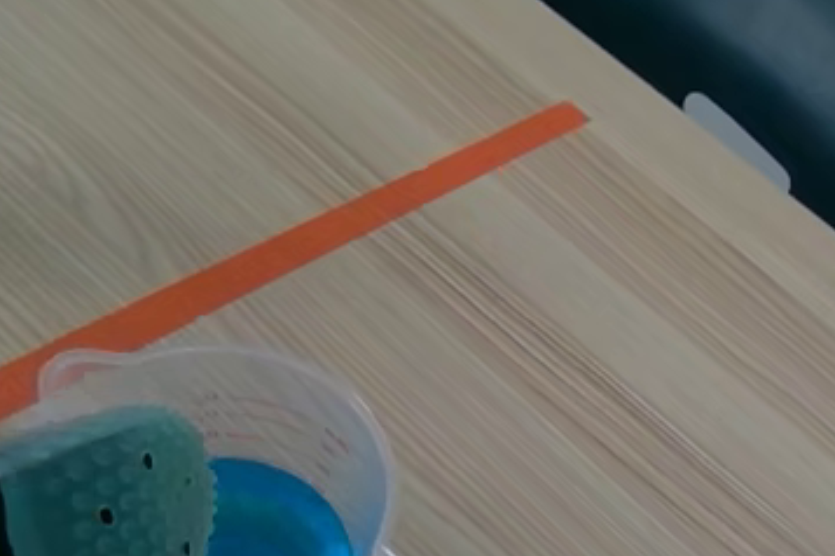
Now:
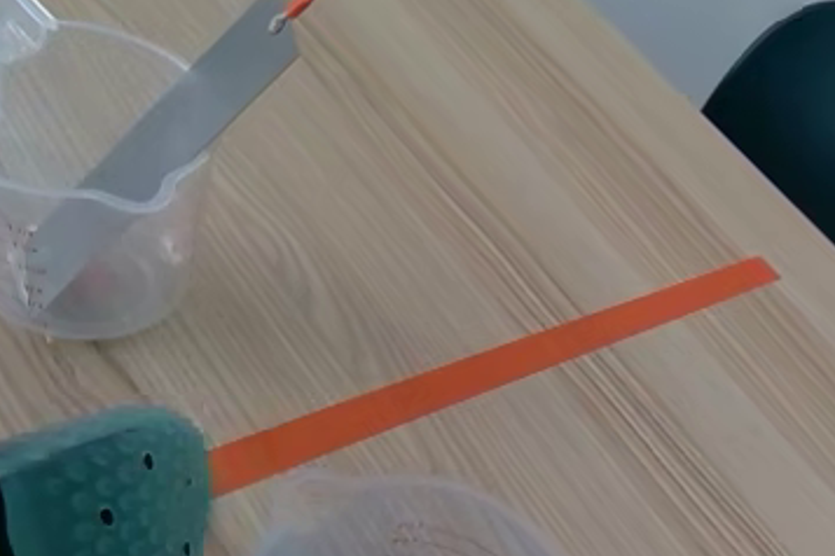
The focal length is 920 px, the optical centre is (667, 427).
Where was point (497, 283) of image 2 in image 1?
[288, 160]
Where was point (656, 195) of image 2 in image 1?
[449, 50]
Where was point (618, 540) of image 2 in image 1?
[449, 394]
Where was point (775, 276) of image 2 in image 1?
[585, 119]
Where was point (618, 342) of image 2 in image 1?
[427, 204]
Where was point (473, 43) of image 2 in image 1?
out of view
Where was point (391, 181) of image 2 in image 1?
[155, 67]
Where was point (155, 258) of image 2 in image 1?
out of view
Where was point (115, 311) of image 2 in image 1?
out of view
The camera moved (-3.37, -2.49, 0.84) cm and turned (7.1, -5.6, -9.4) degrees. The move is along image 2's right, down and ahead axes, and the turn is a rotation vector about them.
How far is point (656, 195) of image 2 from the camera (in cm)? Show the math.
Match in image 1: (449, 50)
Lens distortion: small
Without the rotation = (449, 50) rotated by (-7.1, 5.6, 9.4) degrees = (600, 160)
Parallax in x = 600 - 656 = -56 px
Pixels from centre = 600 - 667 = -67 px
Depth = (focal length * move right - pixels from centre * move ahead) / parallax = (920 * (-3.37) - (-67) * 0.84) / (-56) = (-3100.4 - (-56.28)) / (-56) = -3044.12 / (-56) = 54.4 cm
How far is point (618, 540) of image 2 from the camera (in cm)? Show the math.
Match in image 1: (449, 394)
Lens distortion: small
Without the rotation = (449, 394) rotated by (-7.1, 5.6, 9.4) degrees = (541, 480)
Parallax in x = 541 - 618 = -77 px
Pixels from centre = 541 - 667 = -126 px
Depth = (focal length * move right - pixels from centre * move ahead) / parallax = (920 * (-3.37) - (-126) * 0.84) / (-77) = (-3100.4 - (-105.84)) / (-77) = -2994.56 / (-77) = 38.9 cm
